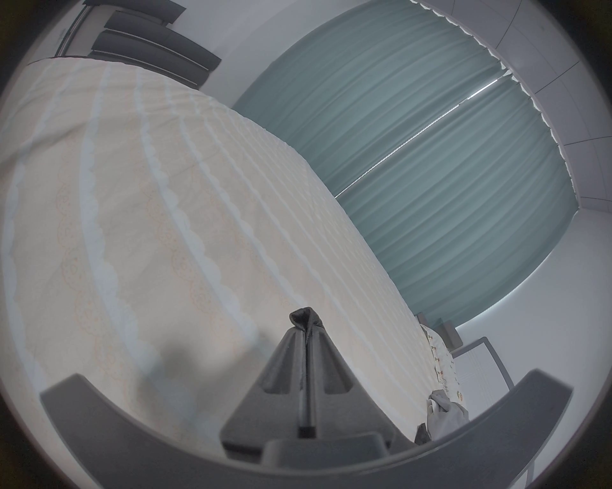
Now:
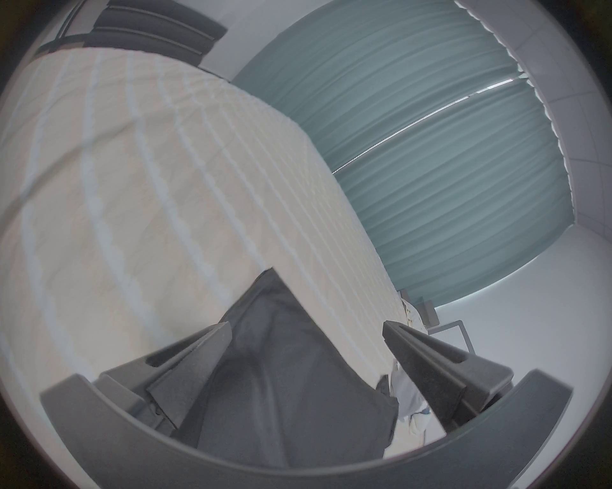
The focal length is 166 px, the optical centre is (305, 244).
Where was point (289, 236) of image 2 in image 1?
[293, 276]
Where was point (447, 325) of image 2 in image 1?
[471, 345]
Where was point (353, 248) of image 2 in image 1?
[368, 279]
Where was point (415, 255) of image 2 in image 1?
[429, 276]
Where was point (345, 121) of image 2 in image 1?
[342, 144]
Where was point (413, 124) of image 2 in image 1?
[411, 139]
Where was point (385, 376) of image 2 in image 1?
[422, 426]
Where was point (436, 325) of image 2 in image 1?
[460, 346]
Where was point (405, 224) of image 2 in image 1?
[415, 244]
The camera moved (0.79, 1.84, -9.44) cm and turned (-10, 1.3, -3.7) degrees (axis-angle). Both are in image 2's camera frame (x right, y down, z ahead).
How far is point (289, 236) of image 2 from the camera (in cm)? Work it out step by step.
Same point in image 1: (293, 276)
Lens distortion: small
Without the rotation = (293, 276) rotated by (10, -1.3, 3.7) degrees = (288, 246)
Shift in y = 246 - 236 = 10 px
Pixels from centre = 246 - 244 = 2 px
Depth = (focal length · move down - pixels from centre · move ahead) / shift = (166 · 1.84 - 2 · (-9.44)) / 10 = (305.44 - (-18.88)) / 10 = 324.32 / 10 = 32.4 cm
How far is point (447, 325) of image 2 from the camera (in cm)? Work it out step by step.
Same point in image 1: (471, 345)
Lens distortion: too large to triangulate
Depth ≈ 113.2 cm
